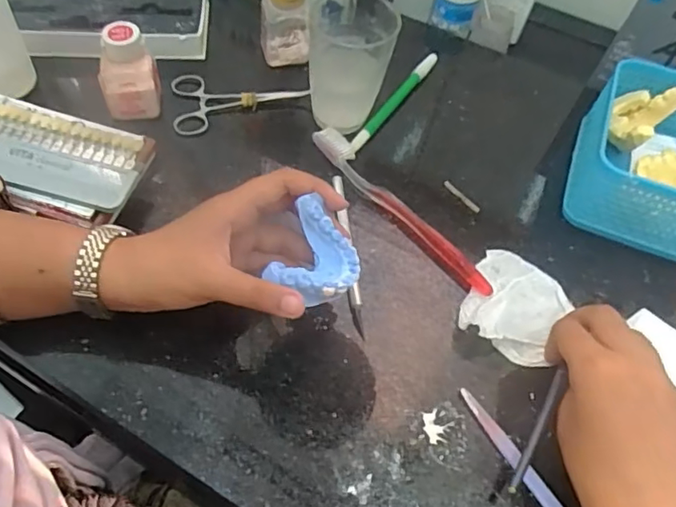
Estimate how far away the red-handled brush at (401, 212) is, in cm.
44.1
